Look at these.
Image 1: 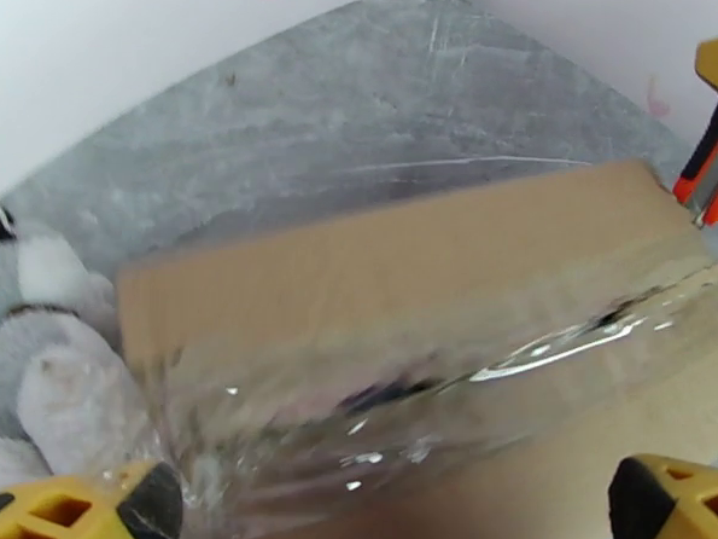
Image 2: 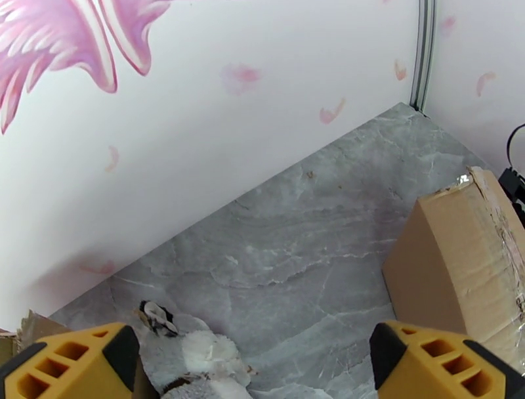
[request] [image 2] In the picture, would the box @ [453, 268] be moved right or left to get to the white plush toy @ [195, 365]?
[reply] left
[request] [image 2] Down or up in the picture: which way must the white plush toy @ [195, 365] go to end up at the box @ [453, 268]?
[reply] up
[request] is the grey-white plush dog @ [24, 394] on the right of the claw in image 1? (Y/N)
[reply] N.
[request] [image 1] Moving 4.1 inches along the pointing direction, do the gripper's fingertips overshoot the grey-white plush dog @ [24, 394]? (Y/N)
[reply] Y.
